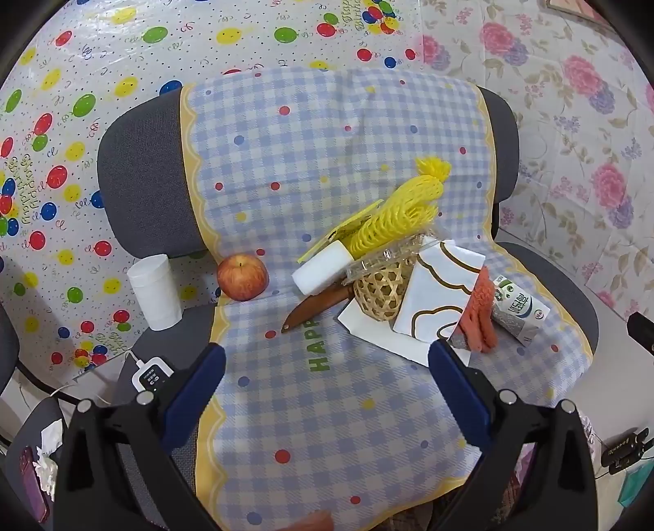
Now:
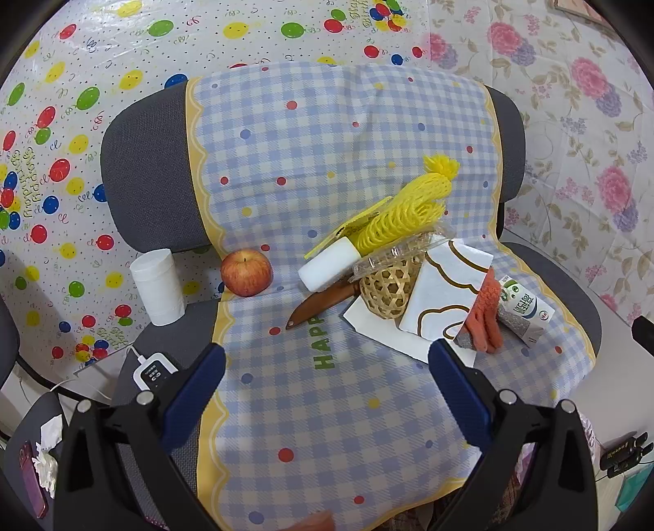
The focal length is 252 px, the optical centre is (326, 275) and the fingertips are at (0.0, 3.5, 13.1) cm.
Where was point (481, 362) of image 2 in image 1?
[476, 362]
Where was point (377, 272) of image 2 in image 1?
[370, 274]
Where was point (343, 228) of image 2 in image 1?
[336, 232]
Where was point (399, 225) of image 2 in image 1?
[390, 228]
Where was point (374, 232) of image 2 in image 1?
[366, 235]
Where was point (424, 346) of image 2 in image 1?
[418, 347]
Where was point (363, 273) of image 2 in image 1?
[356, 276]
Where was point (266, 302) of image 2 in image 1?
[261, 306]
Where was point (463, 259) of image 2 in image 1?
[455, 260]
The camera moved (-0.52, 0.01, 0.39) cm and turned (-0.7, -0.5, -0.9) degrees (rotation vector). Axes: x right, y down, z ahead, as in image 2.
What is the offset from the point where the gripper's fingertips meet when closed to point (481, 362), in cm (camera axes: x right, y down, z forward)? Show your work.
In image 1: (476, 362)
Lens distortion: too large to triangulate
Estimated depth ≈ 25.2 cm
Right of the camera ≈ 18.9 cm
Down from the camera ≈ 10.5 cm
Offset = (right, down, depth) - fingertips = (18.9, 10.5, 25.2) - (0.0, 3.5, 13.1) = (18.9, 7.0, 12.1) cm
Between the fingers? no
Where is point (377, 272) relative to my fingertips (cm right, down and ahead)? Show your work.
In image 1: (370, 274)
Lens distortion: small
Without the rotation = (370, 274) rotated by (0.7, 0.5, 0.9) degrees = (372, 272)
Disparity in x = 372 - 377 = -5 px, too small to triangulate
Estimated depth ≈ 27.5 cm
Right of the camera ≈ 5.7 cm
Down from the camera ≈ -0.4 cm
Offset = (right, down, depth) - fingertips = (5.7, -0.4, 27.5) - (0.0, 3.5, 13.1) = (5.7, -3.9, 14.4) cm
Between the fingers? no
